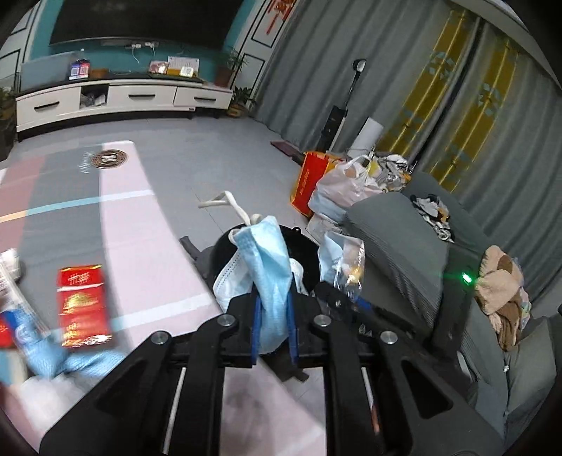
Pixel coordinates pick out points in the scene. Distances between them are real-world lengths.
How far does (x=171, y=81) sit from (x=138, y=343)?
74.93 inches

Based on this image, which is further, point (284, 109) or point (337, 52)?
point (284, 109)

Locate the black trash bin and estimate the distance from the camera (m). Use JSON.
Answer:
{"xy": [307, 247], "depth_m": 0.397}

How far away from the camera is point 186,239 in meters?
0.650

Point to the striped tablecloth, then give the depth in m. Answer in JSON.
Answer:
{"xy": [141, 228], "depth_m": 0.269}

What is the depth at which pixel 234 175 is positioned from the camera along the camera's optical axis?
1.313 m

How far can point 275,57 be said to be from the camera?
1.994 m

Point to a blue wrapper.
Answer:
[46, 351]

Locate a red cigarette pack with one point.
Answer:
[83, 307]

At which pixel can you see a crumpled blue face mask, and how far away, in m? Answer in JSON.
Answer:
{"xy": [268, 260], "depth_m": 0.127}

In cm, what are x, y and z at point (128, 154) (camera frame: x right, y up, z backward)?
(-31.0, 15.3, -37.3)

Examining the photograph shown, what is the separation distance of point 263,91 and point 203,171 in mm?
1744

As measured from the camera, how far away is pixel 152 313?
0.647 feet

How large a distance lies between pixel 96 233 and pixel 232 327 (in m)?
0.276

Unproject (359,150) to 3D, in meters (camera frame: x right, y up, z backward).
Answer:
(0.694, 0.600, -1.552)

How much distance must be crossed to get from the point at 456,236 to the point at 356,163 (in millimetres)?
774

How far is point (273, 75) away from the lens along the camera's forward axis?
2142 mm

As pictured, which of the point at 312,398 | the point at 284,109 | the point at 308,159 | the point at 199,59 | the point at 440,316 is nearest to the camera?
the point at 440,316

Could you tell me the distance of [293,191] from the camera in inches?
51.96

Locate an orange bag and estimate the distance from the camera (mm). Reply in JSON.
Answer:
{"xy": [309, 186], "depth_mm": 1188}

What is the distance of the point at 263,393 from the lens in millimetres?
180

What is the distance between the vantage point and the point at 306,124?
2.081 metres
